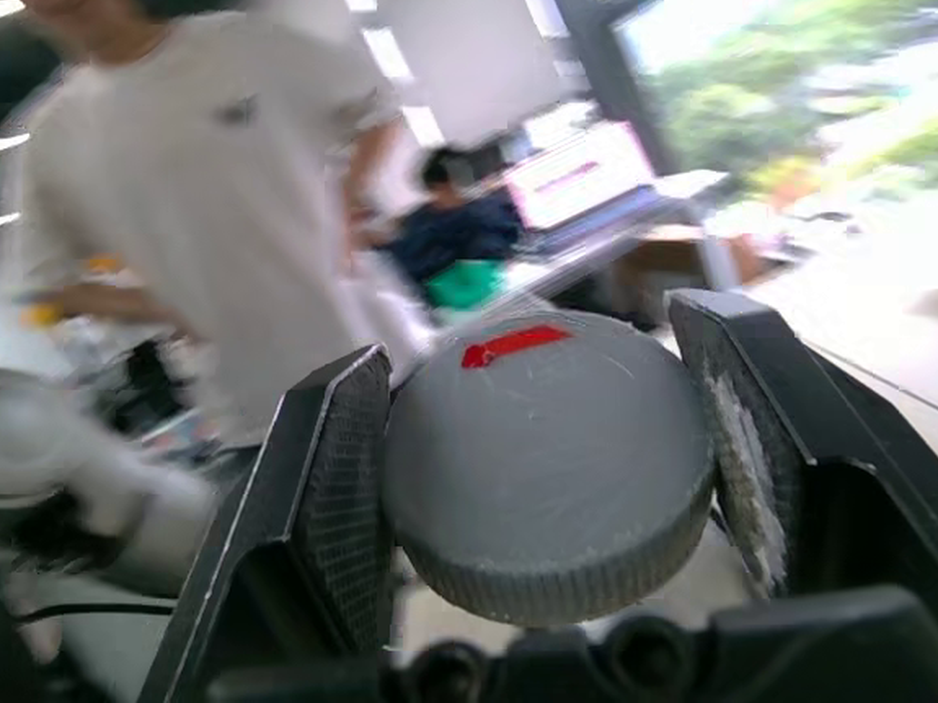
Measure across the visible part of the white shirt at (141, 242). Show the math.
Physical size ~ 50.9 cm
Opposite edges: (9, 263), (339, 212)
Size in pixels = sqrt((339 - 9)**2 + (263 - 212)**2) = 334 px
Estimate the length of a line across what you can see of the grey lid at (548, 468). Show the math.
Physical size ~ 4.3 cm
Opposite edges: (389, 514), (703, 424)
Size in pixels = sqrt((703 - 389)**2 + (514 - 424)**2) = 327 px
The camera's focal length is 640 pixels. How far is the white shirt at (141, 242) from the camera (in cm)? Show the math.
Depth = focal length * physical size / size in pixels = 640 * 50.9 / 334 = 97.5 cm
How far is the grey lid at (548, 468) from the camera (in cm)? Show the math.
Depth = focal length * physical size / size in pixels = 640 * 4.3 / 327 = 8.4 cm
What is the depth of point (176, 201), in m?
0.975
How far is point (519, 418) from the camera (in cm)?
9.0
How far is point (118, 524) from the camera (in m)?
0.301
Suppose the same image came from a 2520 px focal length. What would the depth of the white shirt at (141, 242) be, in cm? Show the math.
Depth = focal length * physical size / size in pixels = 2520 * 50.9 / 334 = 384.0 cm
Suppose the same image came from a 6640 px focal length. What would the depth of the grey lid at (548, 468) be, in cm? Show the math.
Depth = focal length * physical size / size in pixels = 6640 * 4.3 / 327 = 87.3 cm
